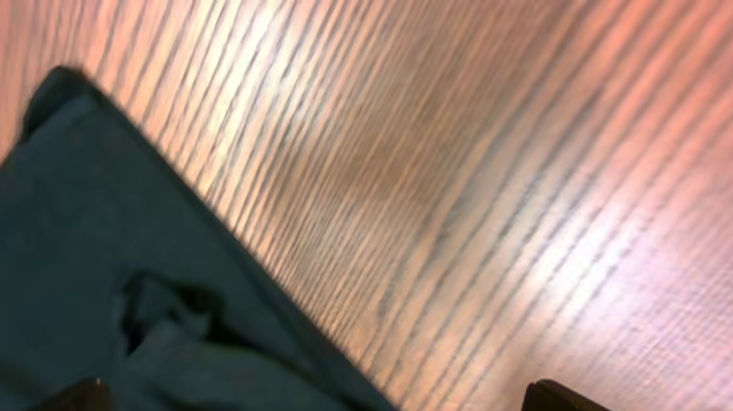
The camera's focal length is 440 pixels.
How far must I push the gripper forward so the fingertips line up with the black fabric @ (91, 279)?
12.2 centimetres
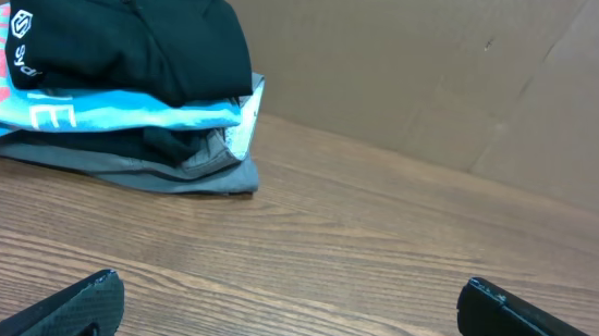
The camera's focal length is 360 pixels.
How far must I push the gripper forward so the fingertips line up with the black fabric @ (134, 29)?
25.9 centimetres
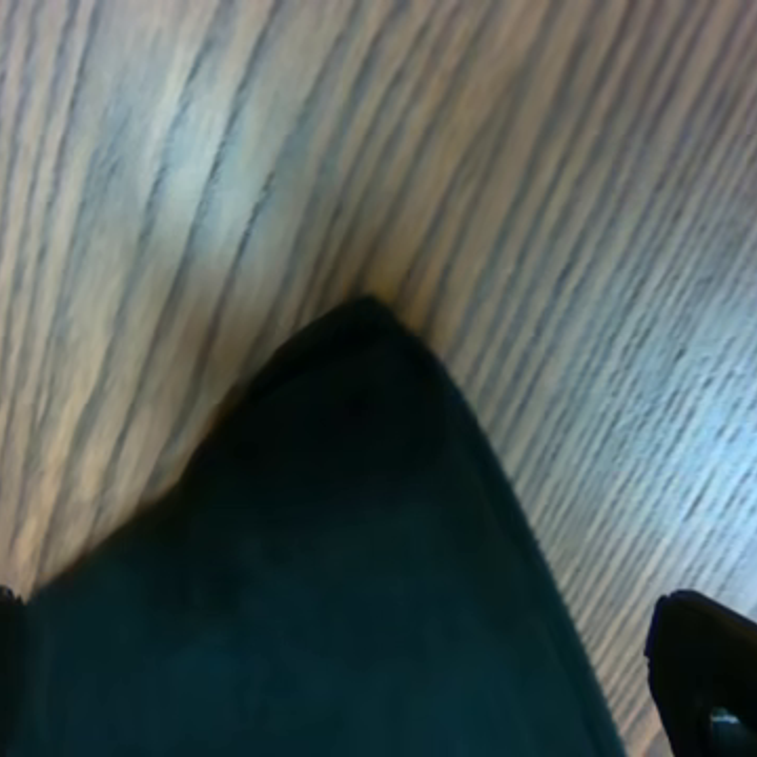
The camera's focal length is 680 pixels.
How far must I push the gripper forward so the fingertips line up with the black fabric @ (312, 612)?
5.7 centimetres
